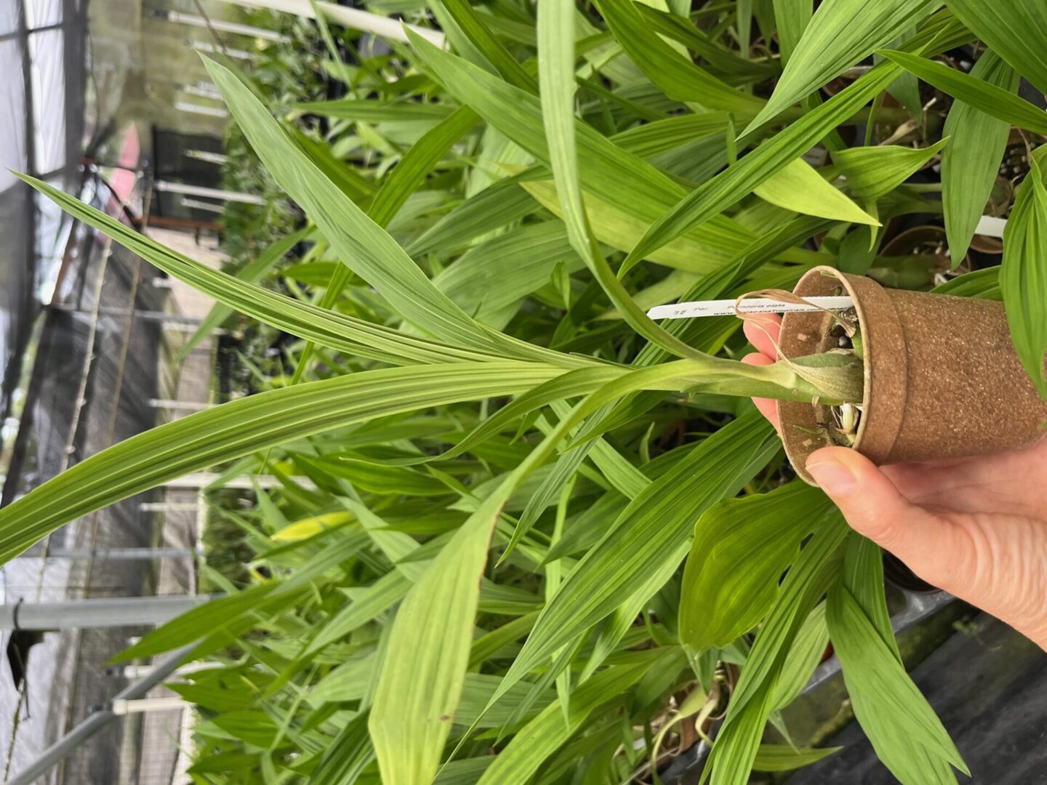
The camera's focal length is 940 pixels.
**I'm about to grab the plant stem @ x=777, y=380. How wide is it?**
1.3 centimeters

**The pot rim @ x=873, y=368: how long?**
7.6 centimeters

**what is distance of the white plastic plant label @ x=746, y=307 to the camera**
35.9 centimeters

